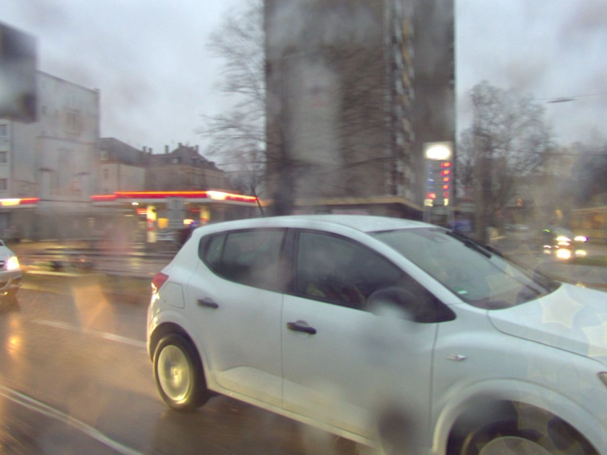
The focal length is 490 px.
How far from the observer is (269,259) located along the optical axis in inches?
148

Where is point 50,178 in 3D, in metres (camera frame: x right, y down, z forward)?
(-6.32, -1.21, 12.23)

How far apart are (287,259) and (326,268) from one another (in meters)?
0.54

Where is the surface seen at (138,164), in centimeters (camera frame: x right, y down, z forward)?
(-442, -164, 1314)

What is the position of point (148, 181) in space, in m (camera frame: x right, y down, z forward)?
(-4.22, -1.22, 13.28)

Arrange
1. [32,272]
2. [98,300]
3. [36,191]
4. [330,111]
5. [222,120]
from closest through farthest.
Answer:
[330,111] → [36,191] → [98,300] → [32,272] → [222,120]

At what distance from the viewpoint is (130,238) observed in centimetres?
1317

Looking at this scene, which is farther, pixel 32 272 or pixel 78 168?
pixel 32 272

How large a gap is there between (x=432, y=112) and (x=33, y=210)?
1243 cm

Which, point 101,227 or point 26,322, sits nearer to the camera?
point 26,322

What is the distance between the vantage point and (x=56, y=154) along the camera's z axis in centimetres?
1235

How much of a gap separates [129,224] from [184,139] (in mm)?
2690

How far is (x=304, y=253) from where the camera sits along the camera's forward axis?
11.9ft

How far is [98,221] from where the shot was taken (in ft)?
42.5

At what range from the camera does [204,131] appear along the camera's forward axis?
2799 cm

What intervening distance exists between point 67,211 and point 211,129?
17665 millimetres

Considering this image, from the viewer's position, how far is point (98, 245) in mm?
12862

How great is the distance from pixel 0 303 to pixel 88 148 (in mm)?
4301

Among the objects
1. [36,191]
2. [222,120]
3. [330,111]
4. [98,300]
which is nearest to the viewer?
[330,111]

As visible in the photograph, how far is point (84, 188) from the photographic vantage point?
12.9 meters

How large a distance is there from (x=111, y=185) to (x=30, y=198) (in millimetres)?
1907

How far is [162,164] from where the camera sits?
43.9 ft
